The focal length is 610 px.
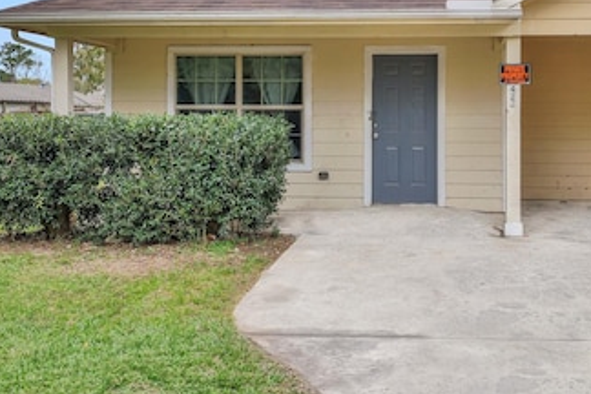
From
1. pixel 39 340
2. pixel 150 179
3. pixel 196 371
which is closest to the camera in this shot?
pixel 196 371

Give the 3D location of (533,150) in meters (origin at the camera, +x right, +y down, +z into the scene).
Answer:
(3.51, -0.67, 8.54)

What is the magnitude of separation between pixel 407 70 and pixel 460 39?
2.65 ft

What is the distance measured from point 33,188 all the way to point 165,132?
139cm

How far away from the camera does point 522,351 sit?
11.2ft

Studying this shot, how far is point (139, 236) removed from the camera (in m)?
6.24

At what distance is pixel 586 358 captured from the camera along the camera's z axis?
10.7 ft

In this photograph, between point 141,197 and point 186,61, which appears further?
point 186,61

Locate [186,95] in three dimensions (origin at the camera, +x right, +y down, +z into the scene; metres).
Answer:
(-1.43, -1.39, 8.44)

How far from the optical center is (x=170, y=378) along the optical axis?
10.6 feet

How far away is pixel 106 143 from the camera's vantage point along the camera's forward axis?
247 inches

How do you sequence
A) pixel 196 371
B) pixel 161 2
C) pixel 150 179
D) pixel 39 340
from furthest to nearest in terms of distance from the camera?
pixel 161 2, pixel 150 179, pixel 39 340, pixel 196 371

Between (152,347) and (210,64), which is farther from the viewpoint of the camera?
(210,64)

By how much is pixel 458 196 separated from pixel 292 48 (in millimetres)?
2952

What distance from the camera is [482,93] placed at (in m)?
7.60

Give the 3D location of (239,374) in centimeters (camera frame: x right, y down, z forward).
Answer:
(-25, 87, 324)

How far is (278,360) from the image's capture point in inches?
136

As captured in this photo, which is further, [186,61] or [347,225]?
[186,61]

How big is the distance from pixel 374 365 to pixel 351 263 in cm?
212

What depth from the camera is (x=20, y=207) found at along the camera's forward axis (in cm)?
656

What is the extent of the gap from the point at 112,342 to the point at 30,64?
6831 centimetres

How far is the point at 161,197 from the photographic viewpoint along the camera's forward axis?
6177 mm

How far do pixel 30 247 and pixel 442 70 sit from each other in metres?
5.02
